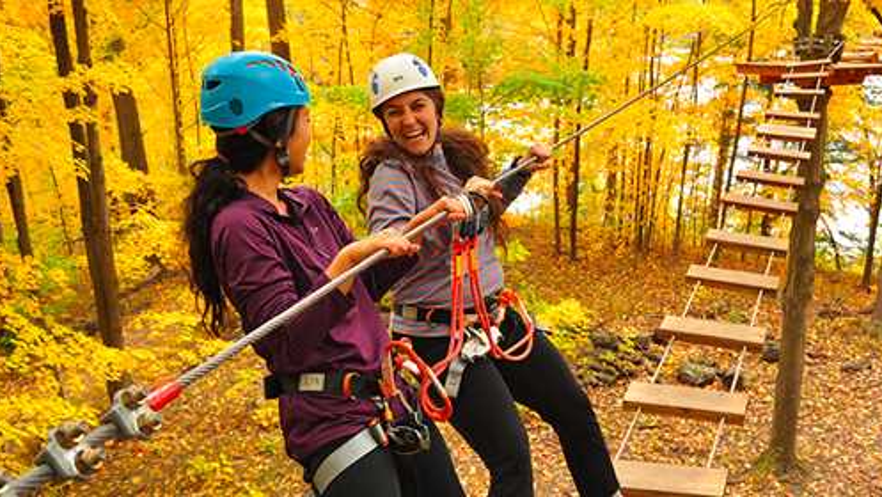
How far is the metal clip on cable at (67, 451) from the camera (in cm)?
119.5
